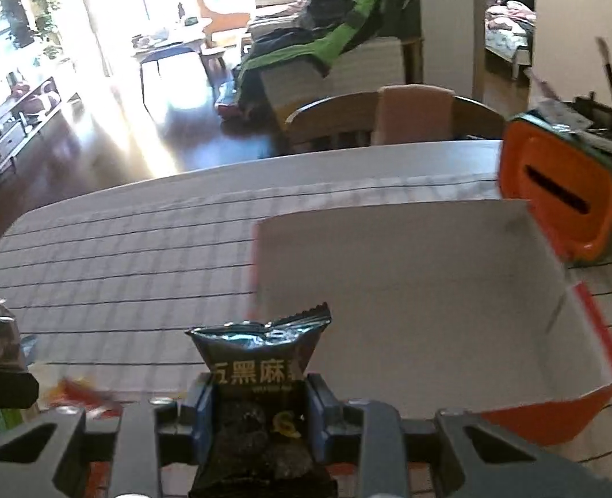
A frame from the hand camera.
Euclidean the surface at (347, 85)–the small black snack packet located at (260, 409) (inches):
78.4
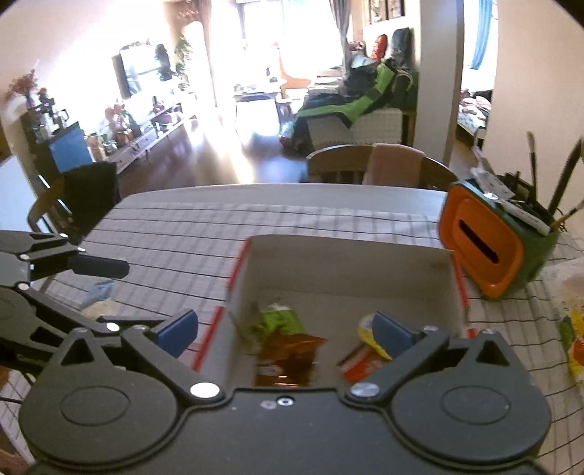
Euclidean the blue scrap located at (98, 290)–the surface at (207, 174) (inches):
91.9
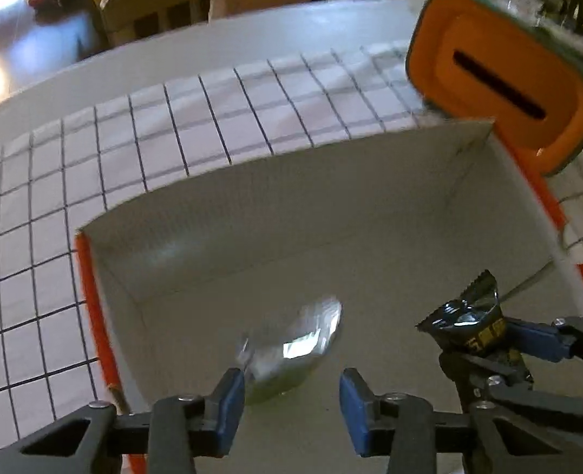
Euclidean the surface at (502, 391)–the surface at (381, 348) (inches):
5.3
